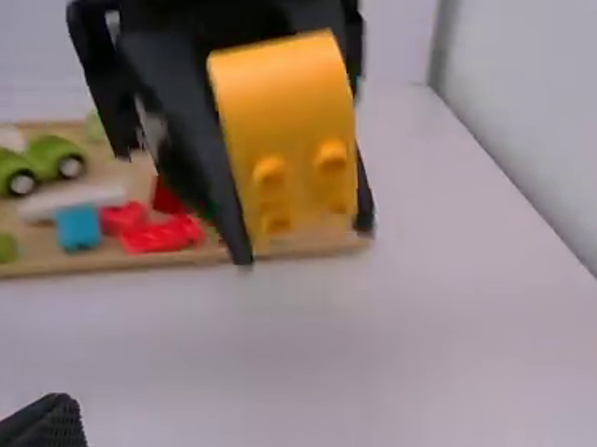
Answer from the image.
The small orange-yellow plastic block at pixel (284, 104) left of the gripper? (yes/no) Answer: Yes
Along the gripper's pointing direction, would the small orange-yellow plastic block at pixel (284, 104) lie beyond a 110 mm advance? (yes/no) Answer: No
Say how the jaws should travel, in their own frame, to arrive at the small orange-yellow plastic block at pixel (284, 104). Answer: Left by 23 mm, up by 26 mm and forward by 76 mm
